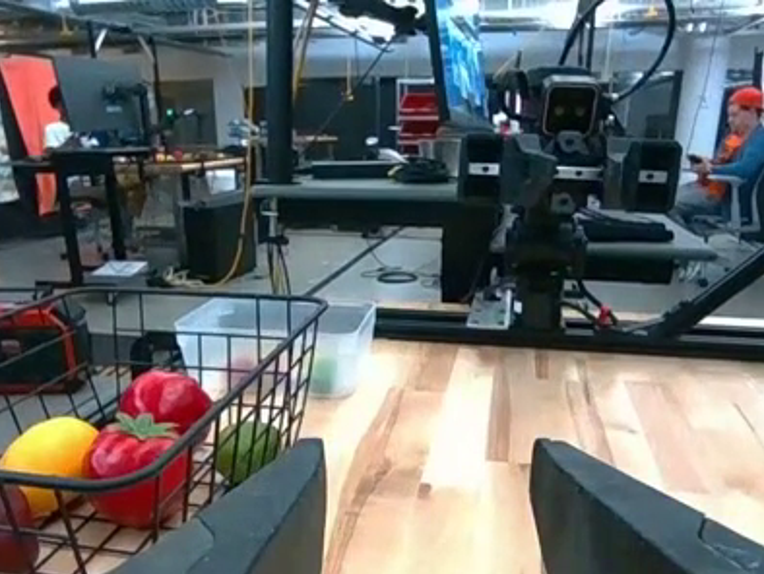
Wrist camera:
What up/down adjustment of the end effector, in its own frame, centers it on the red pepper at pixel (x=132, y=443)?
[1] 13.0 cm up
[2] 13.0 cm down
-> 2
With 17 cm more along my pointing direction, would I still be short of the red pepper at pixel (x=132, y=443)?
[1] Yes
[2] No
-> 1
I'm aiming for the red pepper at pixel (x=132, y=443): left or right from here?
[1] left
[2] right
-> 1
